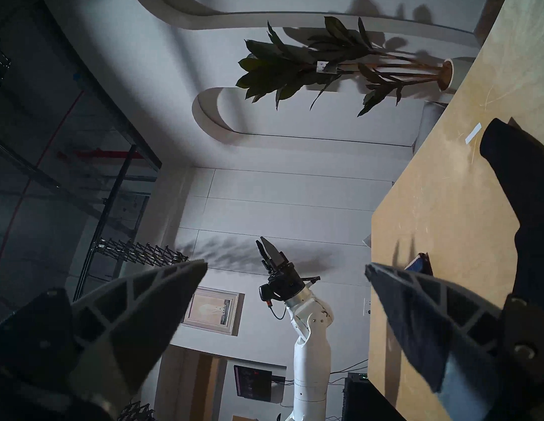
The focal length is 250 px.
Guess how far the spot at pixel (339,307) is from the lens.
Estimated at 231.5cm.

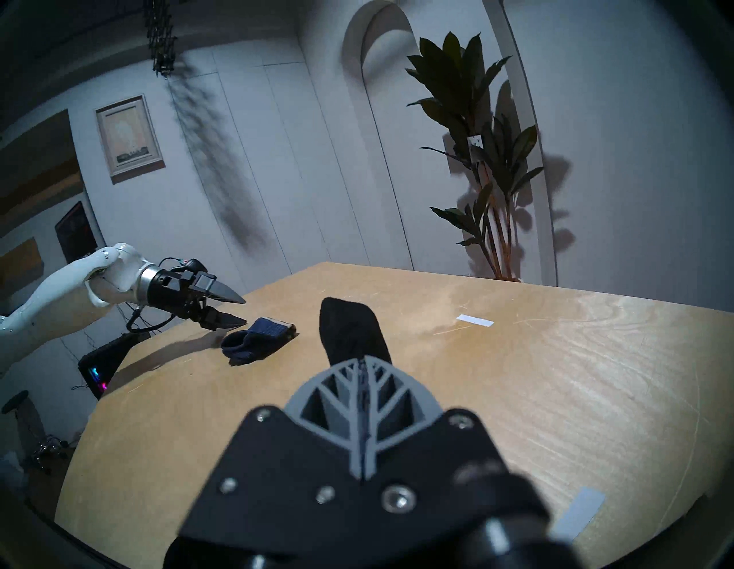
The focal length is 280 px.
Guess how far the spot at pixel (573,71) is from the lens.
Estimated at 105.6cm.

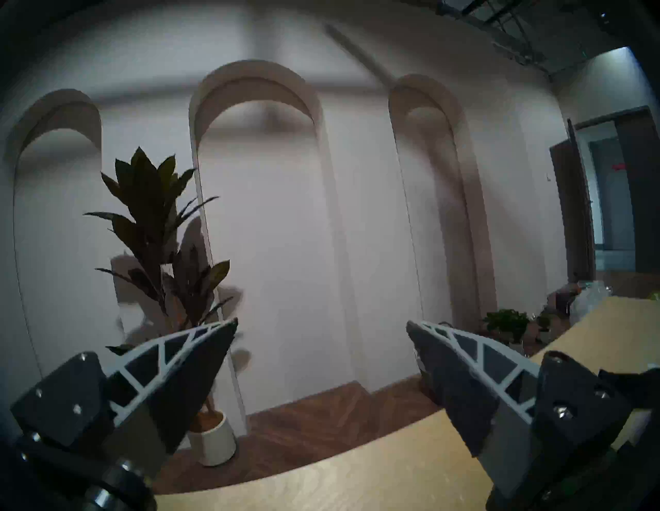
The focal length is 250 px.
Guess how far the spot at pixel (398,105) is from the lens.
Estimated at 194.6cm.

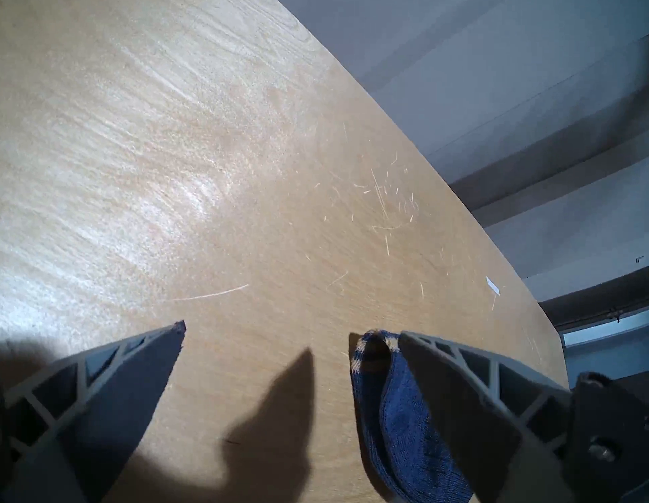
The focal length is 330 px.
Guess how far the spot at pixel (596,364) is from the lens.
Estimated at 438.4cm.

